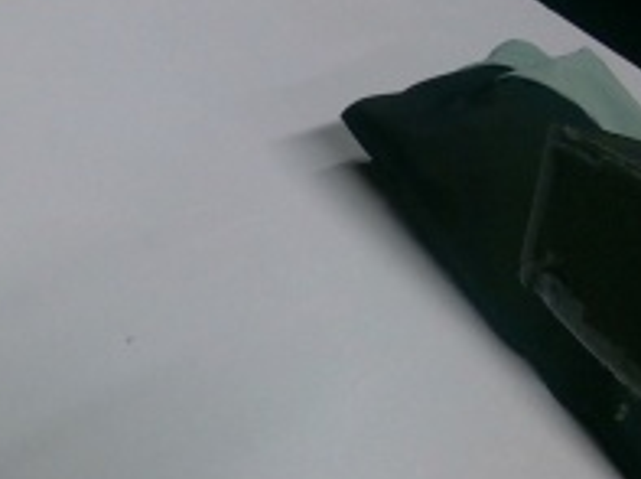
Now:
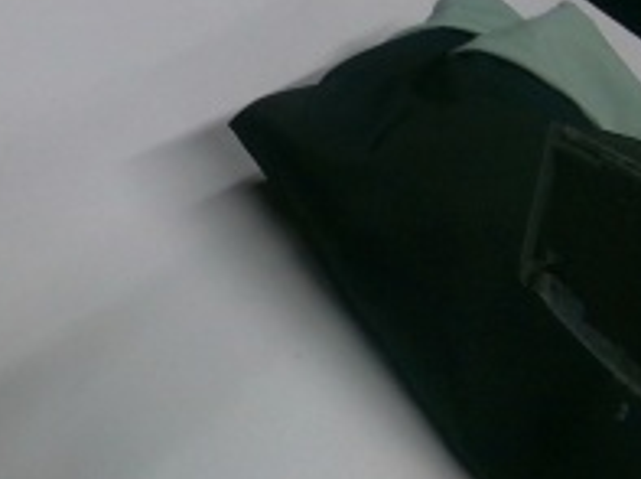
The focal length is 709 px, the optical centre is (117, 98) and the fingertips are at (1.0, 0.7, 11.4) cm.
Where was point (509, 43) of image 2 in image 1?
[538, 73]
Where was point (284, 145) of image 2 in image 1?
[379, 126]
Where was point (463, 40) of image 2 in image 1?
[505, 71]
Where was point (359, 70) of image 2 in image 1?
[432, 86]
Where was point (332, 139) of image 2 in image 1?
[412, 122]
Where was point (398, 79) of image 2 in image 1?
[458, 94]
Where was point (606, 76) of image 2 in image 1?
[611, 97]
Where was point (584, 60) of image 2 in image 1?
[594, 85]
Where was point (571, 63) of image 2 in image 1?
[584, 87]
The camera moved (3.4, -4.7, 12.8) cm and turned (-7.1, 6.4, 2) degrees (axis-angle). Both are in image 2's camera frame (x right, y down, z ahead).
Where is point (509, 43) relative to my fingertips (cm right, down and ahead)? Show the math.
Same point in image 1: (538, 73)
Lens distortion: small
Corrected for the turn = (538, 73) rotated by (7.1, -6.4, -2) degrees = (439, -25)
Shift in x = 439 - 509 = -70 px
Pixels from centre = 439 - 117 = 322 px
Depth = (focal length · move right - pixels from centre · move ahead) / shift = (709 · 3.4 - 322 · 12.8) / (-70) = (2410.6 - 4121.6) / (-70) = -1711 / (-70) = 24.4 cm
Right of the camera = (x - centre x) · depth / focal length = (509 - 117) · 24.4 / 709 = 13.5 cm
Down from the camera = (y - centre y) · depth / focal length = (43 - 98) · 24.4 / 709 = -1.9 cm
Offset = (right, down, depth) - fingertips = (13.5, -1.9, 24.4) - (1.0, 0.7, 11.4) = (12.5, -2.6, 13.0) cm
Would the fingertips close on that exact spot? no
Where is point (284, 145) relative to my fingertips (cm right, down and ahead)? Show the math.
Same point in image 1: (379, 126)
Lens distortion: small
Corrected for the turn = (379, 126) rotated by (7.1, -6.4, -2) degrees = (292, 31)
Shift in y = 31 - 145 = -114 px
Pixels from centre = 31 - 98 = -67 px
Depth = (focal length · move down - pixels from centre · move ahead) / shift = (709 · (-4.7) - (-67) · 12.8) / (-114) = (-3332.3 - (-857.6)) / (-114) = -2474.7 / (-114) = 21.7 cm
Right of the camera = (x - centre x) · depth / focal length = (284 - 117) · 21.7 / 709 = 5.1 cm
Down from the camera = (y - centre y) · depth / focal length = (145 - 98) · 21.7 / 709 = 1.4 cm
Offset = (right, down, depth) - fingertips = (5.1, 1.4, 21.7) - (1.0, 0.7, 11.4) = (4.1, 0.7, 10.3) cm
Would the fingertips close on that exact spot? no
